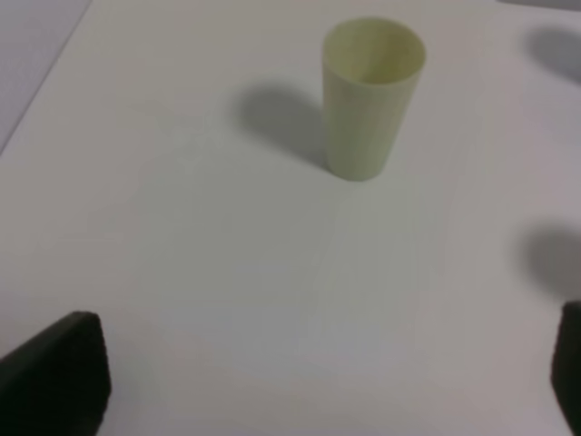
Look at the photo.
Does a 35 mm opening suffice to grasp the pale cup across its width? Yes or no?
No
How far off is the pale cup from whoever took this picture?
Approx. 318 mm
